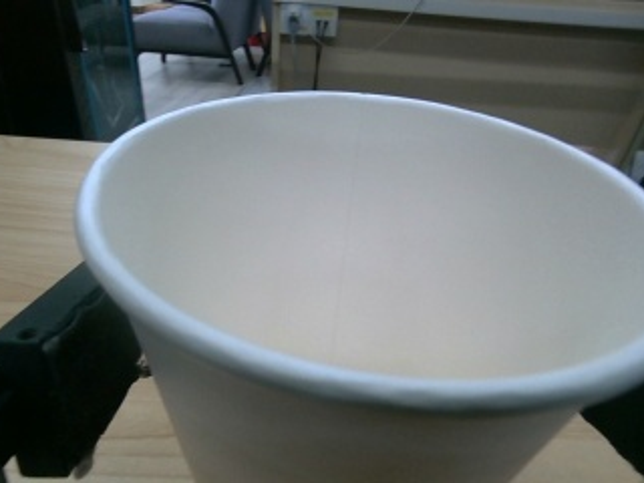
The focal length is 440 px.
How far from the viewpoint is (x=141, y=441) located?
0.143 meters

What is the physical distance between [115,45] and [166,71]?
5.869ft

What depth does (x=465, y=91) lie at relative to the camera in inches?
56.24

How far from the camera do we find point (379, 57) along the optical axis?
1.369m

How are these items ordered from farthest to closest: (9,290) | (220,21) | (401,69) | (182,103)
1. (220,21)
2. (182,103)
3. (401,69)
4. (9,290)

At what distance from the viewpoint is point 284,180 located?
98 millimetres

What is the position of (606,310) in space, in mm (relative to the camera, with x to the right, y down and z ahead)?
(42, 10, 67)

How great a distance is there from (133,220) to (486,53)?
151.7 cm

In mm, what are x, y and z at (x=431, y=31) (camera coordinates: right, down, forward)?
(329, -635, 1331)

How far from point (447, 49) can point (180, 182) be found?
57.67 inches

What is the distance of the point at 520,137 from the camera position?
8.9 centimetres

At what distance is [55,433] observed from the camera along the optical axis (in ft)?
0.201

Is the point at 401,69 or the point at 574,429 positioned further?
the point at 401,69

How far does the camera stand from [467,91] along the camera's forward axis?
1429mm

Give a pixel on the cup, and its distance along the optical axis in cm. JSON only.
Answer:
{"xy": [379, 250], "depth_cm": 11.0}

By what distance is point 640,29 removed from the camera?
4.345 ft

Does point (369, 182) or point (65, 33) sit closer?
point (369, 182)

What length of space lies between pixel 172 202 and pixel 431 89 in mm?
1480
